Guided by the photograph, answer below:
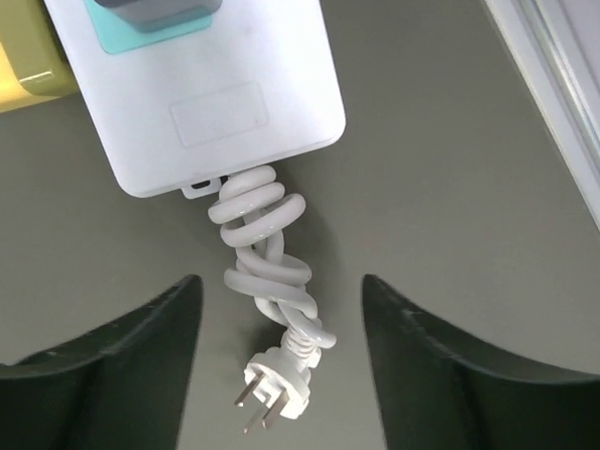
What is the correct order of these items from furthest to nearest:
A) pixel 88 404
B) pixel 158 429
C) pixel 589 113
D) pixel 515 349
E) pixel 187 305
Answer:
pixel 515 349
pixel 589 113
pixel 187 305
pixel 158 429
pixel 88 404

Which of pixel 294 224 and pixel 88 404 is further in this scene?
pixel 294 224

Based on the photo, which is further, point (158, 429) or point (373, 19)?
point (373, 19)

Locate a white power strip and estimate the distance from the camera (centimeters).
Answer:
[210,94], 13.3 centimeters

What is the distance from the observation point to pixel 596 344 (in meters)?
0.23

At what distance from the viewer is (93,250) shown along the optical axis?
17.8cm

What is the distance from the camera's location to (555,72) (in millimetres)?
182

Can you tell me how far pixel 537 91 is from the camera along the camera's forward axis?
183 mm

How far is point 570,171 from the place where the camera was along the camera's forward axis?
0.641ft

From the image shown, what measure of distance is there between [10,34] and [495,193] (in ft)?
0.67

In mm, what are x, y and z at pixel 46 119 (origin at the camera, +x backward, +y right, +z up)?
(-162, -105, 44)

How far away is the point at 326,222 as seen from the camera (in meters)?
0.19

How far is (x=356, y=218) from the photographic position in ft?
0.62

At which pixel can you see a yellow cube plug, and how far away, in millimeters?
[9, 59], 128 millimeters

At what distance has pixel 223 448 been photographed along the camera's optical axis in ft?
0.70

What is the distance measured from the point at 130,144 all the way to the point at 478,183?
0.506 ft

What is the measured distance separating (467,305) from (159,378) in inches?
6.49

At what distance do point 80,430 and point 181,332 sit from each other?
5.6 cm

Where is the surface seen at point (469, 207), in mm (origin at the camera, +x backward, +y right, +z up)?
(-194, 82, 8)
